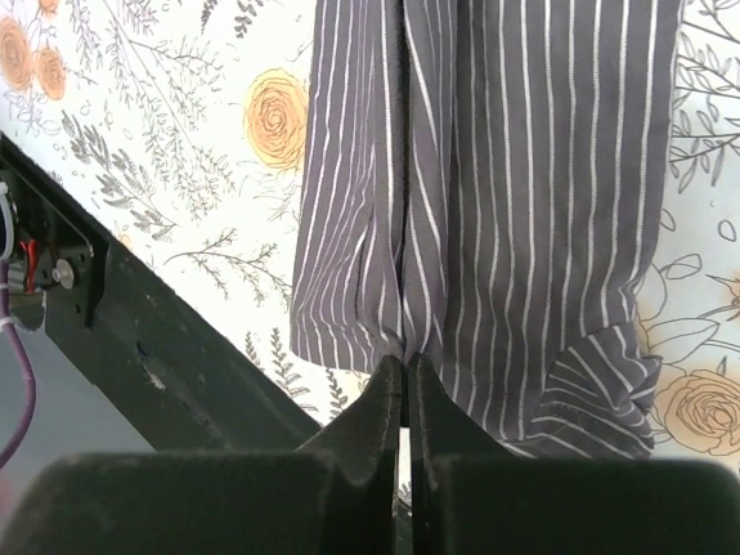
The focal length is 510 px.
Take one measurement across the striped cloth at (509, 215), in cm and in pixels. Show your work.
Physical span: about 12.7 cm
Edges: (303, 203), (658, 225)
Span in pixels = sqrt((658 - 303)^2 + (225 - 203)^2) = 356 px
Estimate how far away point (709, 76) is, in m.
0.129
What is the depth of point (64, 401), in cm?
38.5
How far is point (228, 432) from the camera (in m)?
0.280
